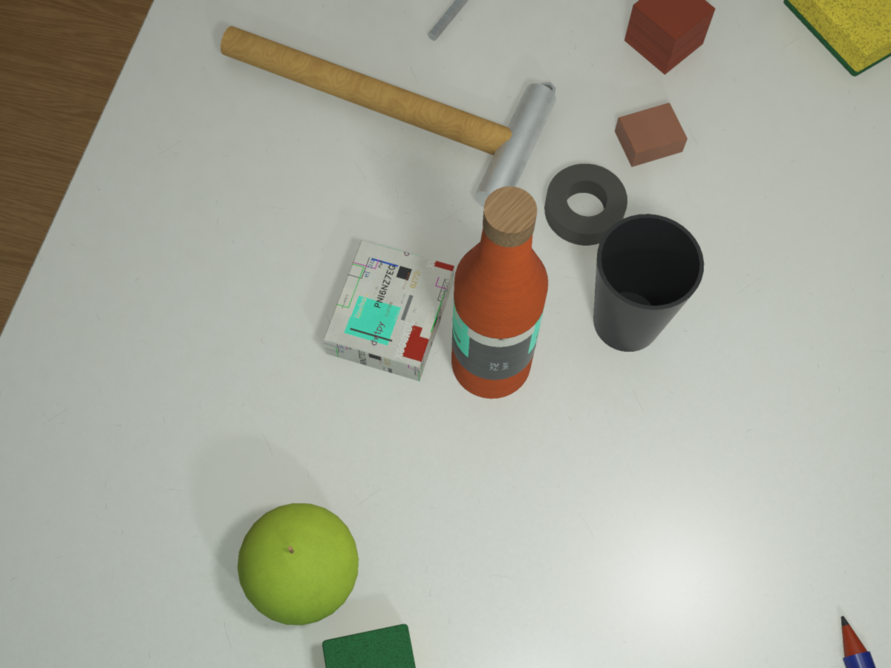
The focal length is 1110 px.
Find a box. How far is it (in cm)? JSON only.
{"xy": [389, 310], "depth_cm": 81.9}
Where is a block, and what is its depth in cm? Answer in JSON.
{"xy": [650, 134], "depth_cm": 89.0}
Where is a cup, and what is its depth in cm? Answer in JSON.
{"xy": [644, 277], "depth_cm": 83.1}
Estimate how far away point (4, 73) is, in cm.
200.1
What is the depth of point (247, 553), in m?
0.71
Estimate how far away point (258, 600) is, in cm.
71.1
